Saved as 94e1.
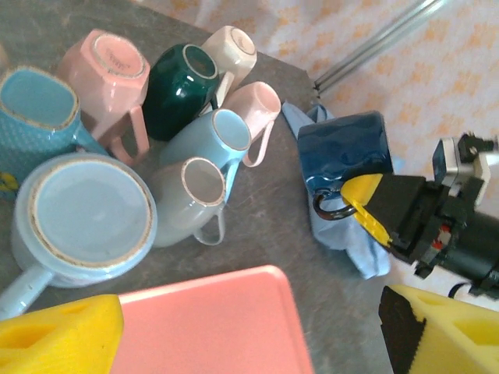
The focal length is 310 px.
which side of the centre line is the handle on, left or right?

Left.

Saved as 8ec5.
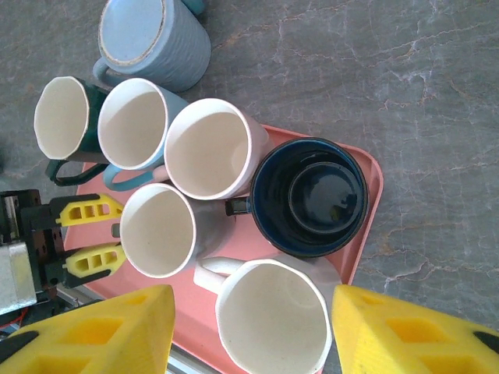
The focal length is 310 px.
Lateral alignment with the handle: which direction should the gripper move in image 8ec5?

Left.

